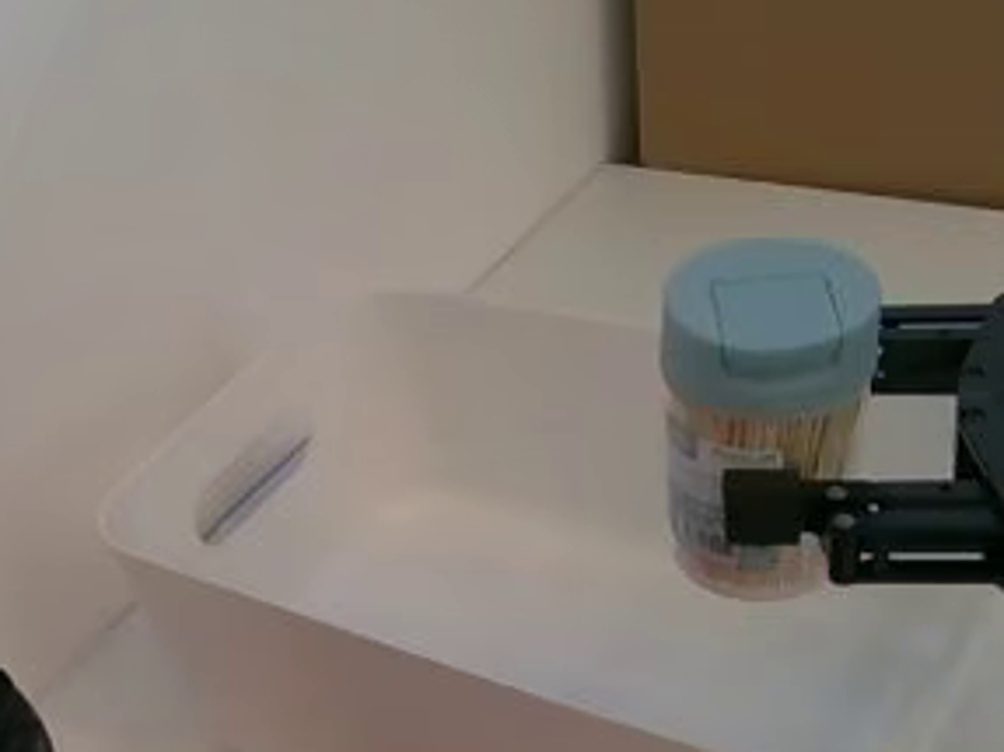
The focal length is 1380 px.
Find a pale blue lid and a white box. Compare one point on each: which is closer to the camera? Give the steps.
Pale blue lid: pixel (774, 320), depth ≈ 32.2 cm
White box: pixel (400, 564), depth ≈ 63.9 cm
Depths: 32.2 < 63.9
Closer: pale blue lid
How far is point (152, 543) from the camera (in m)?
0.546
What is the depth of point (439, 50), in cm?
75.1
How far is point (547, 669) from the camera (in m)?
0.574
